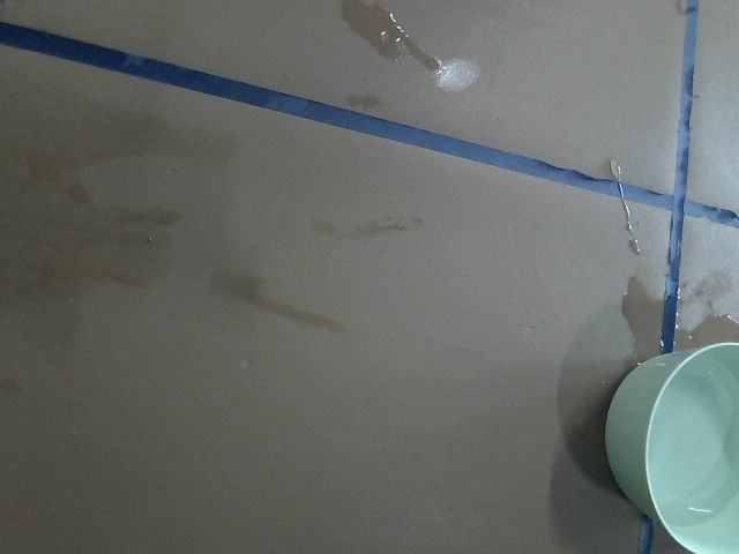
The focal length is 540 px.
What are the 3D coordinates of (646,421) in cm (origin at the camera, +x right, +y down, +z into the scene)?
(14.6, 7.5, 28.3)

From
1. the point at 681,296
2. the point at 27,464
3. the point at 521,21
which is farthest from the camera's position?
the point at 681,296

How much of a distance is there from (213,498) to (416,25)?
267 millimetres

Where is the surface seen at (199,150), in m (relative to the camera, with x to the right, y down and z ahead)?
(-0.083, -0.063, 0.260)

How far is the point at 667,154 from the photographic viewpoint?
1.141ft

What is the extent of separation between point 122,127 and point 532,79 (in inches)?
8.96

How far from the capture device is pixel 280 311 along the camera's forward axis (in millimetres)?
268

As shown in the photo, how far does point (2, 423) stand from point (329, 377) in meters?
0.145

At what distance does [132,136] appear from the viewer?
251mm

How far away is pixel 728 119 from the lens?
366mm

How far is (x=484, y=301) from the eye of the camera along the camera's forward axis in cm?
30.3

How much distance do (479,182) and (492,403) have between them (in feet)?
0.409

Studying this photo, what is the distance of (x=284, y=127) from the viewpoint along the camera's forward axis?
0.894 feet

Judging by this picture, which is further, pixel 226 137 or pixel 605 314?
pixel 605 314

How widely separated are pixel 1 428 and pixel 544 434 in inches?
10.76

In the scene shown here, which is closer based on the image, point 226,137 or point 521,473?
point 226,137

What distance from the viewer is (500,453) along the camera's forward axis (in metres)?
0.302

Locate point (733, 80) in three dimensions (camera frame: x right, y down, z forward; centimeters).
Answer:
(25.2, -13.8, 36.9)

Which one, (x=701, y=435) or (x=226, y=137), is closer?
(x=226, y=137)

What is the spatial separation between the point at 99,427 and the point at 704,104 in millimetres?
410

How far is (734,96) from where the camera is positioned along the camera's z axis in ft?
1.210

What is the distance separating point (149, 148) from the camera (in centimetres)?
25.3

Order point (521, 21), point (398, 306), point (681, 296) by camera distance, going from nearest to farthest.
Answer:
point (398, 306)
point (521, 21)
point (681, 296)
